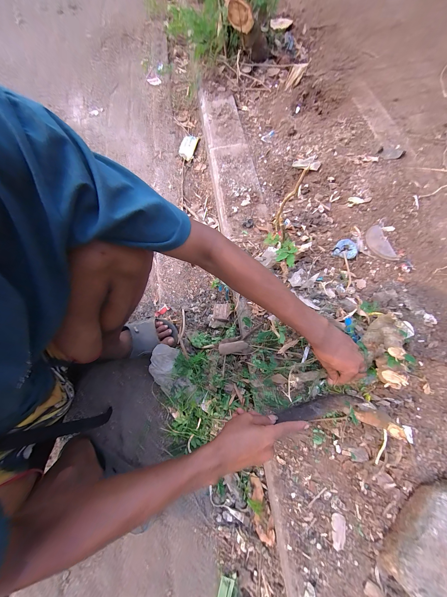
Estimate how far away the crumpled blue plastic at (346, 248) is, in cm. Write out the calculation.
Endpoints: (332, 250), (358, 250)
Actual span ≈ 7.2 cm
Apparent span = 358 - 332 = 26 px
Focal length ≈ 200 px
Distance from the camera = focal length × actual span / apparent span = 200 × 7.2 / 26 = 55.4 cm
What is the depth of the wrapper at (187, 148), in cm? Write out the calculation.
Endpoints: (191, 135), (183, 160)
Actual span ≈ 11.7 cm
Apparent span = √((191 - 183)² + (160 - 135)²) = 26 px
Distance from the camera = focal length × actual span / apparent span = 200 × 11.7 / 26 = 90.0 cm
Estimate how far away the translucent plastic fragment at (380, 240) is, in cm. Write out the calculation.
Endpoints: (372, 225), (393, 261)
Actual span ≈ 11.7 cm
Apparent span = √((393 - 372)² + (261 - 225)²) = 42 px
Distance from the camera = focal length × actual span / apparent span = 200 × 11.7 / 42 = 55.7 cm
